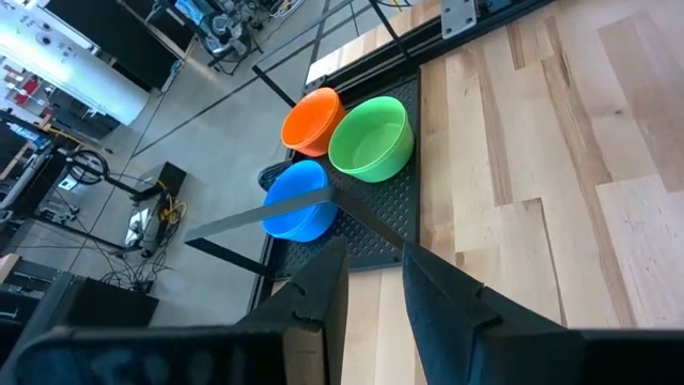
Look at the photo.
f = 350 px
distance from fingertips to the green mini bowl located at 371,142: 41.2 cm
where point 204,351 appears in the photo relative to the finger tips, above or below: below
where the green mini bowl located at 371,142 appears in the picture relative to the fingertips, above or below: above
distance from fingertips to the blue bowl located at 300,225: 35.1 cm
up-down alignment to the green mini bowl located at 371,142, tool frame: 4.5 cm down
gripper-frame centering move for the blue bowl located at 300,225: 6.9 cm left; 13.5 cm down
